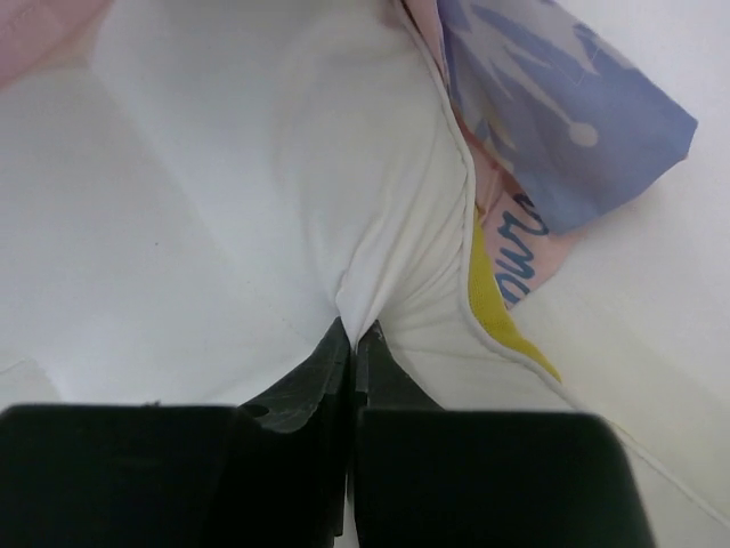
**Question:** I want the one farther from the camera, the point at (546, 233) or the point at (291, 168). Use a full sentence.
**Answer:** As for the point at (546, 233) and the point at (291, 168), the farther away is the point at (546, 233).

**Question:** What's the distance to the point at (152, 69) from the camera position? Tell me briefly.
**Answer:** The point at (152, 69) sits 216 mm from the camera.

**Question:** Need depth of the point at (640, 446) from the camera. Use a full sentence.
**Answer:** From the lens, the point at (640, 446) is about 207 mm away.

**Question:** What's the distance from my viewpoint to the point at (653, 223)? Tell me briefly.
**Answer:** The depth of the point at (653, 223) is 213 mm.

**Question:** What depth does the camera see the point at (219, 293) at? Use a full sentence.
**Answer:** Looking through the camera, the point at (219, 293) is about 219 mm away.

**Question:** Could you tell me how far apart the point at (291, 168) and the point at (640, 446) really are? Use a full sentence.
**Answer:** distance from the point at (291, 168) to the point at (640, 446) is roughly 203 mm

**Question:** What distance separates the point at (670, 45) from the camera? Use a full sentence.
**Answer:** The point at (670, 45) has a depth from the camera of 217 mm.

